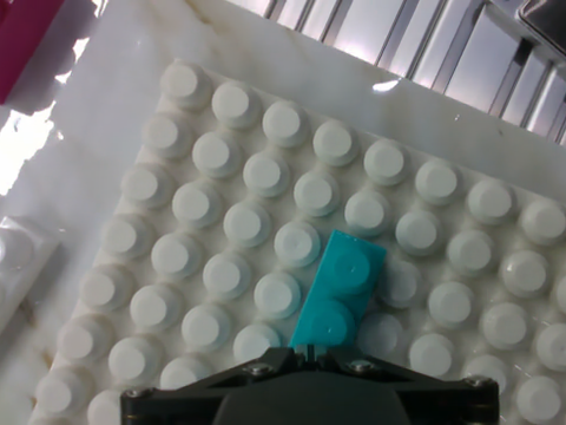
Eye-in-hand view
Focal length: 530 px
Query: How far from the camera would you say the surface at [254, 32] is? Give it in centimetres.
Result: Depth: 35.3 cm.
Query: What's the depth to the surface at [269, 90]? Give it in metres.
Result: It's roughly 0.350 m from the lens.
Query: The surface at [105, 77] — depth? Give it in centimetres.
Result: The surface at [105, 77] sits about 36.1 cm away.
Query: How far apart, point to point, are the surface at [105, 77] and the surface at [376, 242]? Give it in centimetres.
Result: Best guess: 20.8 cm.
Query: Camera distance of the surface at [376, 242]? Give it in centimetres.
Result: The depth is 30.9 cm.
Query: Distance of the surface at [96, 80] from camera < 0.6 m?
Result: yes
